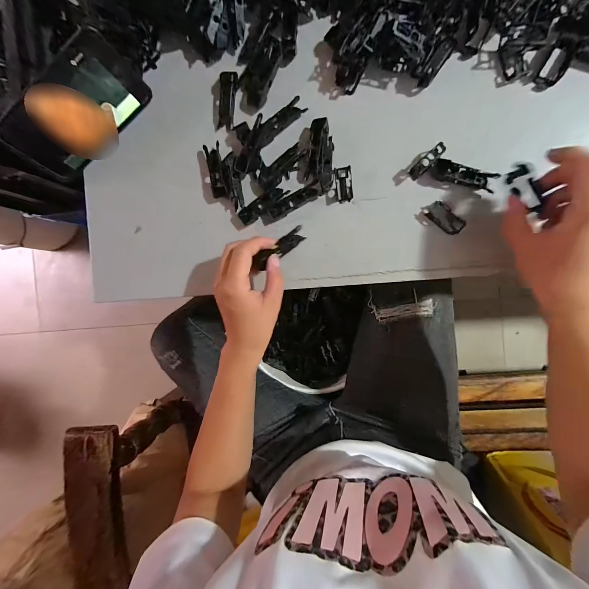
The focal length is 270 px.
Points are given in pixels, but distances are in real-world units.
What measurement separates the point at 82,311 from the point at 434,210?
5.253 ft

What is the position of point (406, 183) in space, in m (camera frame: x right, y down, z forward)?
(0.127, -0.126, 0.309)

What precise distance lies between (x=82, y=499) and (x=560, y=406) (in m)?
0.628

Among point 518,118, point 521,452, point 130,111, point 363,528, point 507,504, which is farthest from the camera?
point 521,452

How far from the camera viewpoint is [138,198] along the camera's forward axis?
18.34 inches

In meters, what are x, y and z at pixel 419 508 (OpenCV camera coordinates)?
(0.102, 0.175, 0.222)

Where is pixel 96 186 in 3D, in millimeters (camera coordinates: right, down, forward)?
(-273, -150, 377)

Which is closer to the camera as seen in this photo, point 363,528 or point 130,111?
point 363,528

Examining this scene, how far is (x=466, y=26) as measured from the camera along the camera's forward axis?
0.286 meters

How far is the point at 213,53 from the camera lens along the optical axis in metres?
0.330

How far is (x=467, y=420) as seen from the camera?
22.18 inches

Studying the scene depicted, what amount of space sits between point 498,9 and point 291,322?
497 mm

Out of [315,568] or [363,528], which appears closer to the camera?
[315,568]

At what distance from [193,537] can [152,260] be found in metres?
0.451

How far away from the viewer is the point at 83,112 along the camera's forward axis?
322 millimetres

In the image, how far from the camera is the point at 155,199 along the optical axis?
50.1 cm

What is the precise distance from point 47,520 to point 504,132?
3.232 ft

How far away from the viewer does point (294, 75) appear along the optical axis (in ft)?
1.048

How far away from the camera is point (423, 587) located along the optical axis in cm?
18.0

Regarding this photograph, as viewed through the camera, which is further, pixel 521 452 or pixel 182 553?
pixel 521 452

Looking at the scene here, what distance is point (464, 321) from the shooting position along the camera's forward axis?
761 millimetres

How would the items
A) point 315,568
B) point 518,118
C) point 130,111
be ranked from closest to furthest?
point 315,568, point 518,118, point 130,111

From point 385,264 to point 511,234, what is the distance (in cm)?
11.8
